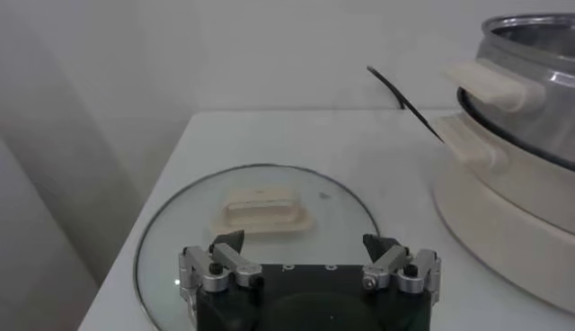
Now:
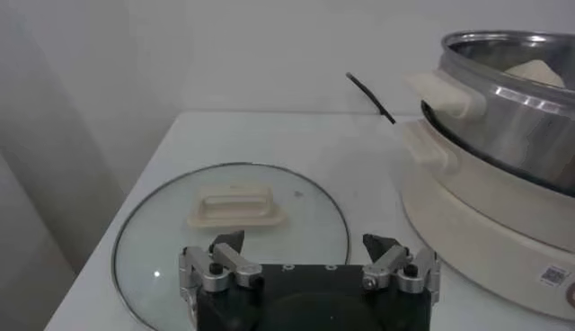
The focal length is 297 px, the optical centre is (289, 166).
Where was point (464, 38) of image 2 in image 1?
[504, 23]
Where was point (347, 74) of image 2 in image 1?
[367, 67]
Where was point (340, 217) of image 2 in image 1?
[370, 220]
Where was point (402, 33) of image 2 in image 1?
[427, 24]
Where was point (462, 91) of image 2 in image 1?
[515, 80]
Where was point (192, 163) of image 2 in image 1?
[212, 165]
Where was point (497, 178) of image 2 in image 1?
[557, 177]
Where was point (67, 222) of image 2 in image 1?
[86, 226]
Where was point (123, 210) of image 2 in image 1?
[143, 216]
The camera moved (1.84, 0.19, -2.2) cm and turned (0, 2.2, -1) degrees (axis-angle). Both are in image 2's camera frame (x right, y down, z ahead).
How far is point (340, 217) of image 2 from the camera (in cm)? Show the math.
Same point in image 1: (370, 220)
Lens distortion: small
With the camera's turn undone = (370, 220) rotated by (0, -2.2, 1) degrees = (357, 221)
Disparity in x = 357 − 340 = 17 px
Pixels from centre = 357 − 289 = 68 px
Depth = (focal length × move right − pixels from centre × move ahead) ÷ disparity = (297 × 1.84 − 68 × (-2.2)) ÷ 17 = (546.48 − (-149.6)) ÷ 17 = 696.08 ÷ 17 = 40.9 cm
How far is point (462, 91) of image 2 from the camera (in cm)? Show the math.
Same point in image 1: (515, 80)
Lens distortion: small
With the camera's turn undone = (515, 80) rotated by (0, -2.2, 1) degrees = (499, 86)
Disparity in x = 499 − 462 = 37 px
Pixels from centre = 499 − 289 = 210 px
Depth = (focal length × move right − pixels from centre × move ahead) ÷ disparity = (297 × 1.84 − 210 × (-2.2)) ÷ 37 = (546.48 − (-462)) ÷ 37 = 1008.48 ÷ 37 = 27.3 cm
